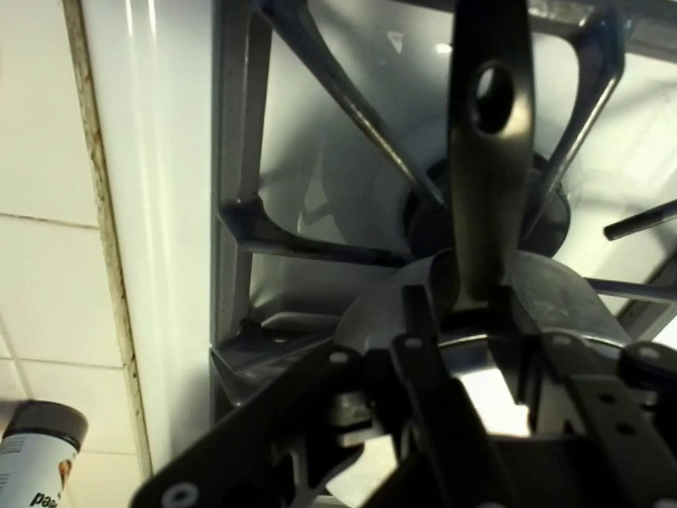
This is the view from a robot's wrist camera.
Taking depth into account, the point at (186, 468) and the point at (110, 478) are 39.4 centimeters apart.
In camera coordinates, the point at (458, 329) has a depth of 16.3 centimeters.
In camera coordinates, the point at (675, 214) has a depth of 20.9 centimeters.
